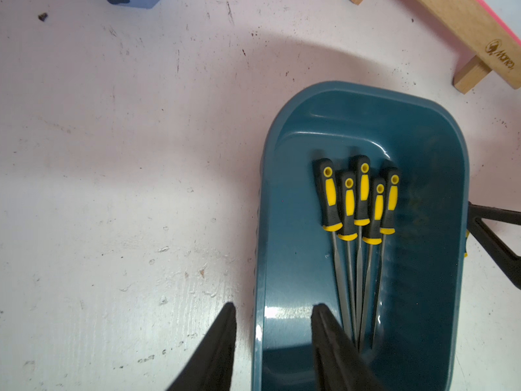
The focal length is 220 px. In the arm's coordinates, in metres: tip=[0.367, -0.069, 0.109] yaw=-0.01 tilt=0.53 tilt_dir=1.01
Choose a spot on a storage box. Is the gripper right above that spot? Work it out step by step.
Storage box: at (429, 237)
Where the gripper would land: (241, 254)
Gap right in the picture ≈ 0.156 m
Gap up in the picture ≈ 0.012 m
Picture right, in the arm's axes = (cos(yaw), sin(yaw)) = (cos(-0.01), sin(-0.01)) = (1.000, -0.010)
Picture up, in the arm's axes = (-sin(yaw), cos(yaw)) = (0.010, 1.000)
Move = gap right * picture right + gap up * picture up = 0.156 * (1.000, -0.010) + 0.012 * (0.010, 1.000) = (0.156, 0.010) m
Target = tip + move = (0.367, -0.069) + (0.156, 0.010) = (0.523, -0.059) m
Distance to move = sqrt(0.156^2 + 0.010^2) = 0.156 m
Lined up (within 0.02 m)? 0.156 >= 0.02, so no
